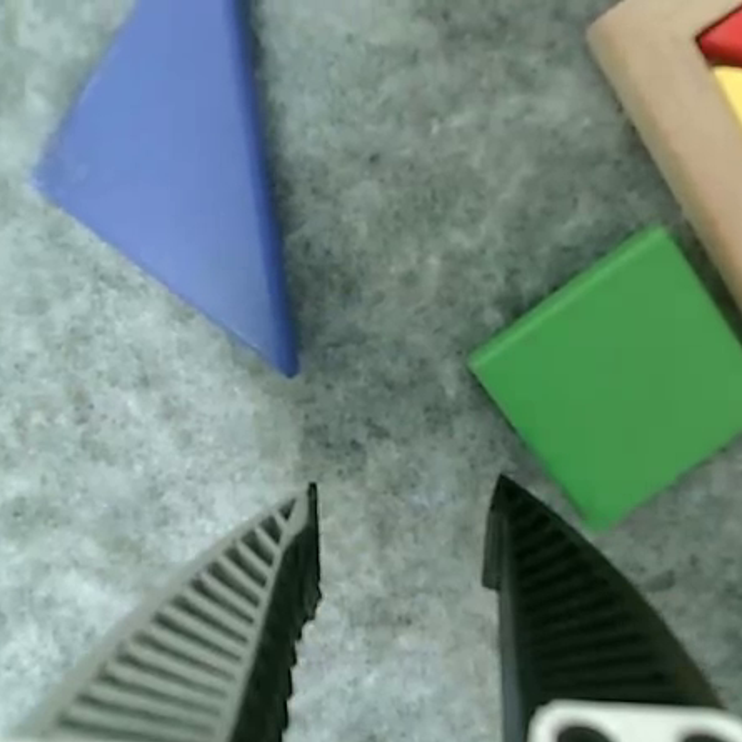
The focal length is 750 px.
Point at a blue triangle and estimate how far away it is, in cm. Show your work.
Location: (184, 177)
Endpoints: (65, 210), (268, 180)
Size in the image = √((268 − 65)² + (210 − 180)²) = 205 px
True size ≈ 3.0 cm
Distance = focal length × true size ÷ size in the image = 750 × 3.0 ÷ 205 = 11.0 cm
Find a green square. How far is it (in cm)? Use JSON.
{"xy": [626, 376], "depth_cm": 11.8}
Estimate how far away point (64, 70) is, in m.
0.12
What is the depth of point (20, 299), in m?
0.12
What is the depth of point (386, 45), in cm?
11.5
